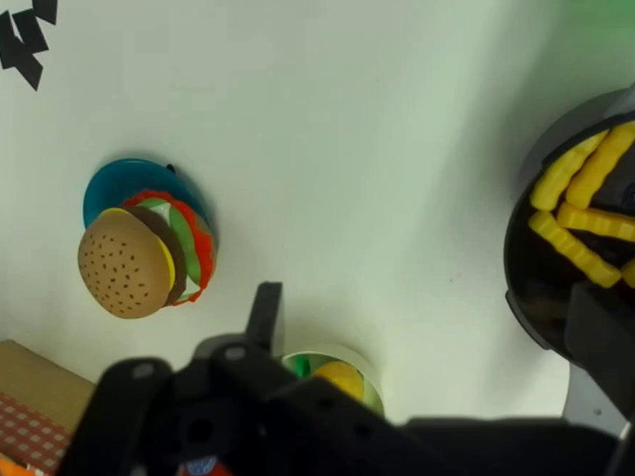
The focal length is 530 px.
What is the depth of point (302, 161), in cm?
31.6
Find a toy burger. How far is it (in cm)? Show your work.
Position in the image: (147, 245)
Opposite edges: (77, 255), (206, 215)
Size in pixels = sqrt((206 - 77)**2 + (255 - 215)**2) = 135 px
Actual size ~ 7.8 cm
Distance = focal length * actual size / size in pixels = 530 * 7.8 / 135 = 30.6 cm
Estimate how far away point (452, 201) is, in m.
0.30
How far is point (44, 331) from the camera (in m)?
0.43
